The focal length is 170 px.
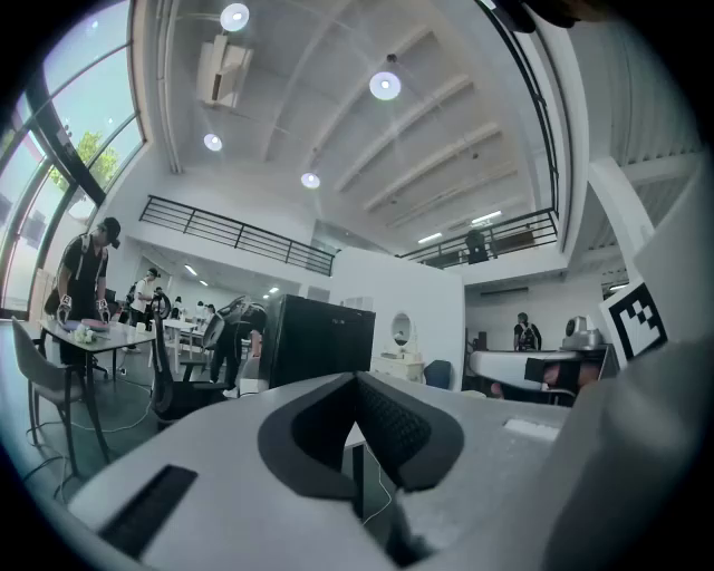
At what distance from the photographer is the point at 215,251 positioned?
374.3 centimetres

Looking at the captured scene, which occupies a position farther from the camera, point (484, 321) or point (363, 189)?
point (363, 189)

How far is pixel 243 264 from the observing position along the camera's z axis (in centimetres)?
417.7

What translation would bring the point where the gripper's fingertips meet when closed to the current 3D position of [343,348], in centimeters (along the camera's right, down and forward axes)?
(-5.9, 20.2, 55.0)

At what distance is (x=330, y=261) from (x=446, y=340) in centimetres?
461.2

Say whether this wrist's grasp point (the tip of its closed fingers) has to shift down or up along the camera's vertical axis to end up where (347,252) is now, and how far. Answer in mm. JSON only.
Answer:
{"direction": "up", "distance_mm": 1108}

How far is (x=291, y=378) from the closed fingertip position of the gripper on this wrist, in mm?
561

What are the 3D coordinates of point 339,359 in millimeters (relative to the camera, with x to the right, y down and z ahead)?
(-64, 299, 645)

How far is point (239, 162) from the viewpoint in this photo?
13.660 ft

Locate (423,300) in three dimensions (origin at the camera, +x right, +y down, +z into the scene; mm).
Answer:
(1152, 250, 2739)

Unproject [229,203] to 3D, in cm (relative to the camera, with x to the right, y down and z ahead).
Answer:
(-380.0, -248.8, 406.6)

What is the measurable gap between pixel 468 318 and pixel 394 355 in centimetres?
297.3

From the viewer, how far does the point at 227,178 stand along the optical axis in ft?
13.068

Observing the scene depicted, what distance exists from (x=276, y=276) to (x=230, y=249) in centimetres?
151.4

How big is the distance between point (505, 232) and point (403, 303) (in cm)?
315.0

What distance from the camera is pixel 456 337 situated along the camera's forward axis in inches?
85.00

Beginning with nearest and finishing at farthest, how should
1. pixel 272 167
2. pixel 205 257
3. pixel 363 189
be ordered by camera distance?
pixel 205 257
pixel 272 167
pixel 363 189

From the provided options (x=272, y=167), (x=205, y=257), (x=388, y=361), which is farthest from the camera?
(x=272, y=167)

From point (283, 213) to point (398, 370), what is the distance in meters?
5.542

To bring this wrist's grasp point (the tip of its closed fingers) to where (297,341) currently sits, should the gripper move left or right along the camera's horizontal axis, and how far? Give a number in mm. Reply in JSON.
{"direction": "left", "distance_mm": 215}

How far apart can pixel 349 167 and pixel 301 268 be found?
3898 mm

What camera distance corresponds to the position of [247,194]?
4386 mm

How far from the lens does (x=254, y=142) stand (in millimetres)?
3821

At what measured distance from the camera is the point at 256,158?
4459 mm

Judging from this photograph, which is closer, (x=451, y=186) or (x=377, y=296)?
(x=377, y=296)

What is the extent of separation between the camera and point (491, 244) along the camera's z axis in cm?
336.6

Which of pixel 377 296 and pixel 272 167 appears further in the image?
pixel 272 167
